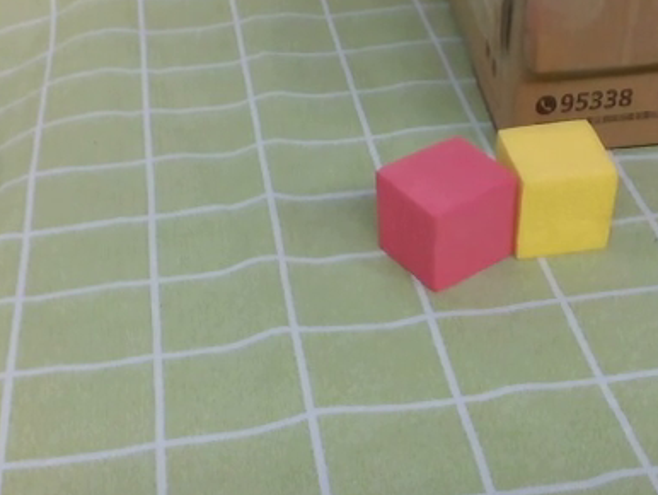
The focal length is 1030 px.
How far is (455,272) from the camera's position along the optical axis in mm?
383

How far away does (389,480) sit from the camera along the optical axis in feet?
1.028

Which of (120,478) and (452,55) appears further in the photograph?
(452,55)

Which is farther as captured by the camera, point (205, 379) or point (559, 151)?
point (559, 151)

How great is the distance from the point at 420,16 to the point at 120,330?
278 millimetres

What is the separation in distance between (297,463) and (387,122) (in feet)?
0.682

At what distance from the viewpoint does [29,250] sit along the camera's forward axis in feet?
1.360

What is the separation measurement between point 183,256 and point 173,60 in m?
0.163

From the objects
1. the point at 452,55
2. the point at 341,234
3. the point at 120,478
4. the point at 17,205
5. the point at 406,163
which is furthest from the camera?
the point at 452,55

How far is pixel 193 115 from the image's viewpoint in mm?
492

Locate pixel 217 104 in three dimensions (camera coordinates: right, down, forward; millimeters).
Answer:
(-53, -68, 498)

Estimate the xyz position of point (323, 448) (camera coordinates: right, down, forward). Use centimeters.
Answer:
(-0.2, 6.4, 32.4)

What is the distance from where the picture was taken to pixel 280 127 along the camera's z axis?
0.481 m

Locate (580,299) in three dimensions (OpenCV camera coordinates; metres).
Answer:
(0.093, 0.019, 0.377)

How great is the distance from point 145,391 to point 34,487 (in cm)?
4.9

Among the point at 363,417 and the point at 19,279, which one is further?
the point at 19,279

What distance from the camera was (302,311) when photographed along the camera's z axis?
378mm

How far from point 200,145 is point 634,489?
0.826ft

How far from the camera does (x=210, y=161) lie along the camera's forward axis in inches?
18.12

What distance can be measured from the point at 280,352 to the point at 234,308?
0.030 meters

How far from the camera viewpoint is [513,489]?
0.309 meters

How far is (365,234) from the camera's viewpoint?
41.3 cm

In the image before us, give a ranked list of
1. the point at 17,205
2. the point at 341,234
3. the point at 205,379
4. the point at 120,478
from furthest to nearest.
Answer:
the point at 17,205 > the point at 341,234 > the point at 205,379 > the point at 120,478
